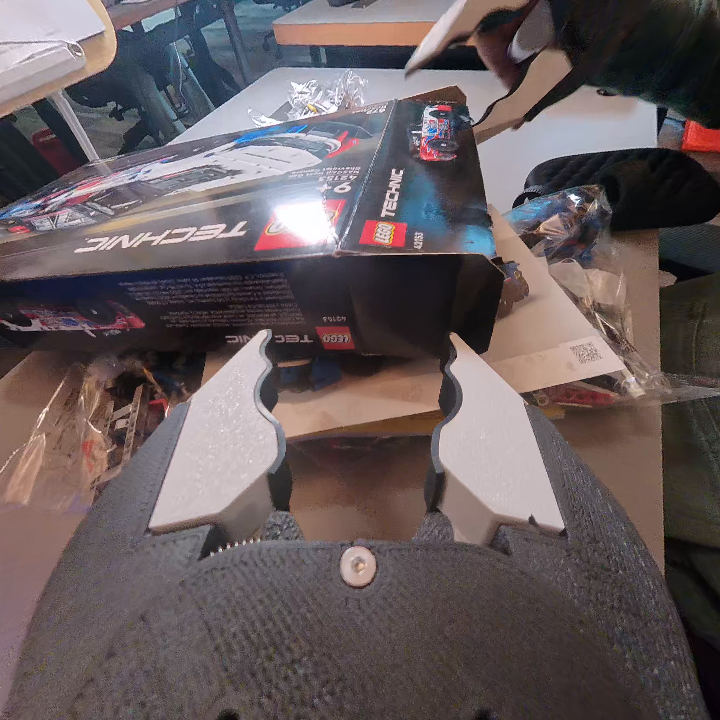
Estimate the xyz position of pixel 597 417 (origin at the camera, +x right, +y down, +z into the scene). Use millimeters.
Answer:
(177, 43, 224)

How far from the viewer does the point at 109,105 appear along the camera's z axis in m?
1.876

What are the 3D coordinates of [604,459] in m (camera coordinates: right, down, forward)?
(0.169, 0.069, 0.209)

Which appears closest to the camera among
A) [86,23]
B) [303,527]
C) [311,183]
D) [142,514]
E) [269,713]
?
[269,713]

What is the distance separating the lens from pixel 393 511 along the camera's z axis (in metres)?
0.207

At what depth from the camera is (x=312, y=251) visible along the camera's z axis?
12.8 cm

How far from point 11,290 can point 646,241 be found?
52.7cm

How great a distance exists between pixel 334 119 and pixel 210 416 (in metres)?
0.280

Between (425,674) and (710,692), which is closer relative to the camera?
(425,674)

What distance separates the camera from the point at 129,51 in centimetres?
147.2

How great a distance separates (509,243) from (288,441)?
0.233 meters

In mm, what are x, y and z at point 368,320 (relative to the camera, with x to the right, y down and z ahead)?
(4, -19, 147)

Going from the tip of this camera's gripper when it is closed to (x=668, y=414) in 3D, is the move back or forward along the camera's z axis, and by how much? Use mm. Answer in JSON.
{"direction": "forward", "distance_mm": 77}

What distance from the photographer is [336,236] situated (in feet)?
0.433

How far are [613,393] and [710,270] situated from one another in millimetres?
320

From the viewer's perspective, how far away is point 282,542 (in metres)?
0.054

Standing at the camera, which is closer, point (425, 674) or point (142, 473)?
point (425, 674)

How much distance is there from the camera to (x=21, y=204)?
26.4 centimetres

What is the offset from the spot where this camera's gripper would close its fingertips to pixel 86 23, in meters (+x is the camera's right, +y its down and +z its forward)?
(-0.293, -0.346, 0.170)

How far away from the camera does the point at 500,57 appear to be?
0.251 m

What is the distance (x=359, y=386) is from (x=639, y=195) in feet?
1.208

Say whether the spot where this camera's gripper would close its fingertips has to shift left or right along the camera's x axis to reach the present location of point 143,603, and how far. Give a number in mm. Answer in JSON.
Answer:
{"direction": "left", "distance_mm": 35}

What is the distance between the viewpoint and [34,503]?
0.619ft

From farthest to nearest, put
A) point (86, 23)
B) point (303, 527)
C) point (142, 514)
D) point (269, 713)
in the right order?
1. point (86, 23)
2. point (303, 527)
3. point (142, 514)
4. point (269, 713)

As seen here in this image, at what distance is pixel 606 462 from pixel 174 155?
0.425 meters

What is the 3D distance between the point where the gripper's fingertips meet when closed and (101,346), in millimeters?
196

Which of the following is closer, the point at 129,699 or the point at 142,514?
the point at 129,699
